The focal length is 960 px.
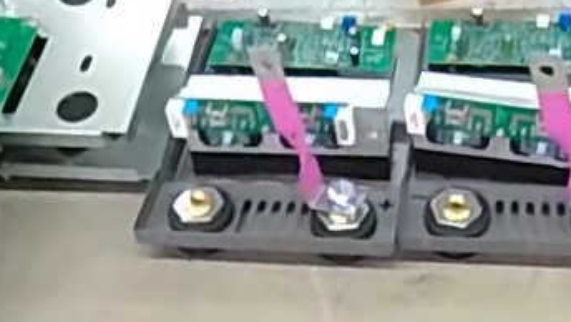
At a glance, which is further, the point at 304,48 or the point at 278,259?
the point at 304,48

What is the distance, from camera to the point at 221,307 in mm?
554

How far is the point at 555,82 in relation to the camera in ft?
1.612

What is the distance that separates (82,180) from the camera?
2.064 ft

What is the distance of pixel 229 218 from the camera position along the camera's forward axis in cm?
57.8

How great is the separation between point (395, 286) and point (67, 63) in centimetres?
24.4

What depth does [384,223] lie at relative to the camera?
1.851 feet

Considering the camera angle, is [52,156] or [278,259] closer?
[278,259]

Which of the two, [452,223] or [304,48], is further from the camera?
[304,48]

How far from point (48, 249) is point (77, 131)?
0.078 meters

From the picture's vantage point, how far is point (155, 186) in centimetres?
58.9

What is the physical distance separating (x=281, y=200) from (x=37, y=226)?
0.151 metres

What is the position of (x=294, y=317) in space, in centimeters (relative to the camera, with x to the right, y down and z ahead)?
(0.6, 8.7, 54.3)

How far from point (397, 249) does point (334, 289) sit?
42 mm

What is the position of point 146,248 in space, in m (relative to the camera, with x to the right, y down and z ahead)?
(-0.081, 0.051, 0.581)

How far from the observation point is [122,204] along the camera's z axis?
61.3 centimetres

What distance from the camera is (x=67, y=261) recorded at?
0.592 meters

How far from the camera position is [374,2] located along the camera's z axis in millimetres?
728

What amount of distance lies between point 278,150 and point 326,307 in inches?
4.08

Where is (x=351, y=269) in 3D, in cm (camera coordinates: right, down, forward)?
(3.8, 6.3, 56.0)

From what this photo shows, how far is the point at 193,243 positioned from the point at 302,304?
7.6 centimetres
